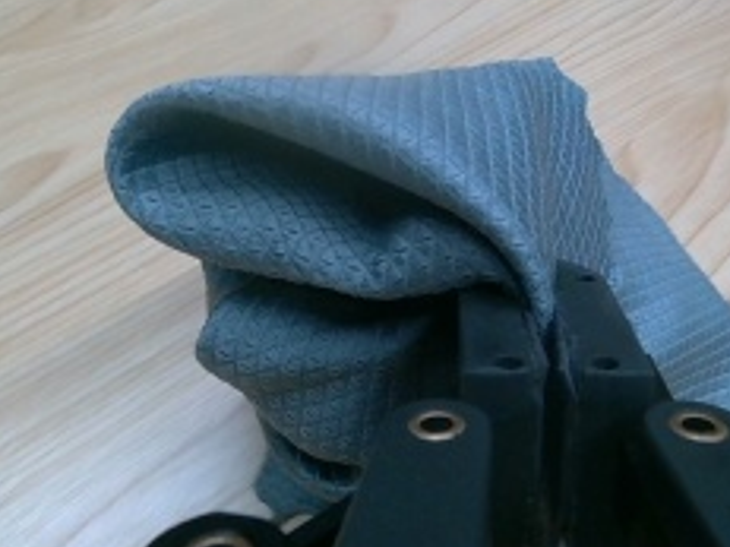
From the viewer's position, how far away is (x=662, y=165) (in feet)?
0.663

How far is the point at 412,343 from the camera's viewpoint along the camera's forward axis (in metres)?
0.100

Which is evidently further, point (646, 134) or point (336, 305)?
point (646, 134)

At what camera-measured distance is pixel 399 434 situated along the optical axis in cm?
6.8

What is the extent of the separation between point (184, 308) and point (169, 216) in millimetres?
75

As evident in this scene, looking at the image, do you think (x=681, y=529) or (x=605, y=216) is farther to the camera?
(x=605, y=216)

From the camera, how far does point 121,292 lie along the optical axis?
0.569 feet

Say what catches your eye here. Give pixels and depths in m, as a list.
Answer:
- cloth [393,200]: 0.097 m

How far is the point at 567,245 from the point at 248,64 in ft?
0.480

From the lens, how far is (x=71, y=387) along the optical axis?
6.23 inches

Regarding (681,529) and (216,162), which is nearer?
(681,529)

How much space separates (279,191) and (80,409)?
0.085 meters

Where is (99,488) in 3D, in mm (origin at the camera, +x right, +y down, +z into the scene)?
(-52, 43, 145)

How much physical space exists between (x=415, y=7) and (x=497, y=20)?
1.18 inches

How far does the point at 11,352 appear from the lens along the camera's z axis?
16.4cm

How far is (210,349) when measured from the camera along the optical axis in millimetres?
102

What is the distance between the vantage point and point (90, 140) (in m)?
0.204

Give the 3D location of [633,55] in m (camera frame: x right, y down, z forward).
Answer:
(0.096, -0.078, 0.236)
